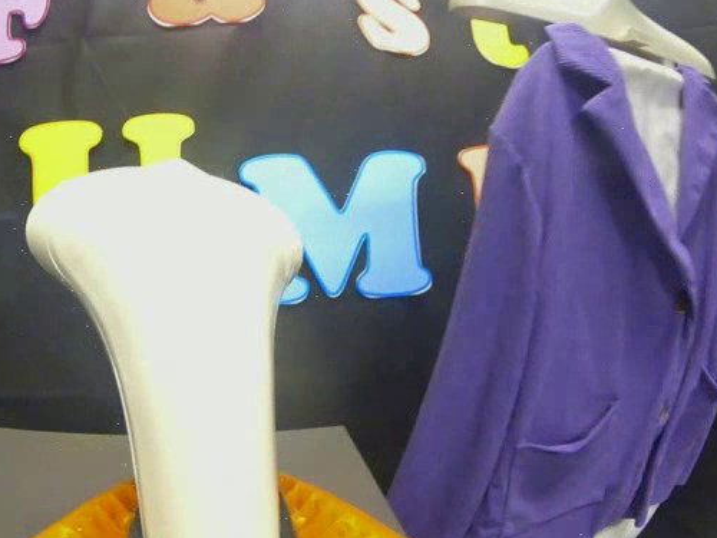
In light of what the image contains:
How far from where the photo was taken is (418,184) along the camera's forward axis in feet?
3.104

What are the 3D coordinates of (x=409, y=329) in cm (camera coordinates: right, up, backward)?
(11.1, -14.2, -98.3)

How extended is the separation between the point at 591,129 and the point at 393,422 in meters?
0.856

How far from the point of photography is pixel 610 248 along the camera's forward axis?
35.1 centimetres

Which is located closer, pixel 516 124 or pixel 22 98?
pixel 516 124

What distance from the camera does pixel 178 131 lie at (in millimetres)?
752

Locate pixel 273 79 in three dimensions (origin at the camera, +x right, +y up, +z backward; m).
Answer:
(-0.139, 0.408, -0.810)

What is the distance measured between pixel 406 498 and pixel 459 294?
0.767 ft

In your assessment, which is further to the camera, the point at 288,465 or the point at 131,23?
the point at 131,23

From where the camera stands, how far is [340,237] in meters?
0.892

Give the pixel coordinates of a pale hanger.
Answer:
(580, 2)

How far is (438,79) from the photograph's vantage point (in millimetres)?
950

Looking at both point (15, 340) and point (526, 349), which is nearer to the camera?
point (526, 349)

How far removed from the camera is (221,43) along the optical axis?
76.2 cm

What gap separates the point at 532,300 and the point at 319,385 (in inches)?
25.92

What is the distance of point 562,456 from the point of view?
38.0 centimetres

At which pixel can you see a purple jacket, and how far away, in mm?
[594,314], 359 mm

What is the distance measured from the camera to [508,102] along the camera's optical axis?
34.9 cm

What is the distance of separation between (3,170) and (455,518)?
871 millimetres

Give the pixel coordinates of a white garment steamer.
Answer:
[192, 372]

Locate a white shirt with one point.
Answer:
(658,121)
